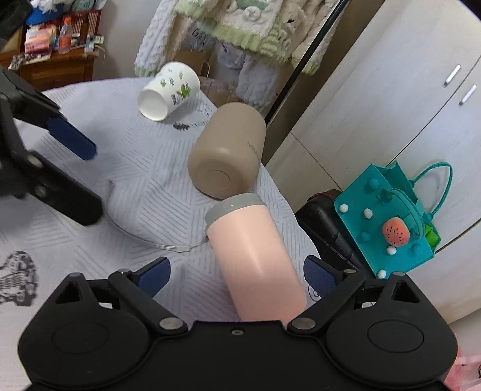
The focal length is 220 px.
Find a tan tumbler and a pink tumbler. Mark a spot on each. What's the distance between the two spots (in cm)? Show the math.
Tan tumbler: pixel (224, 159), depth: about 20.5 cm
Pink tumbler: pixel (266, 289), depth: about 16.4 cm
Difference across the image: about 11.4 cm
Depth difference = 20.5 - 16.4 = 4.1 cm
Total distance = sqrt(difference across the image^2 + depth difference^2) = sqrt(11.4^2 + 4.1^2) = 12.1 cm
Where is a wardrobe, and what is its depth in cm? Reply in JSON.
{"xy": [401, 98], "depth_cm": 47.9}
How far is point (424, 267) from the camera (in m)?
0.56
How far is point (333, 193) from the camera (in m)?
0.69
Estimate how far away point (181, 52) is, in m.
1.01
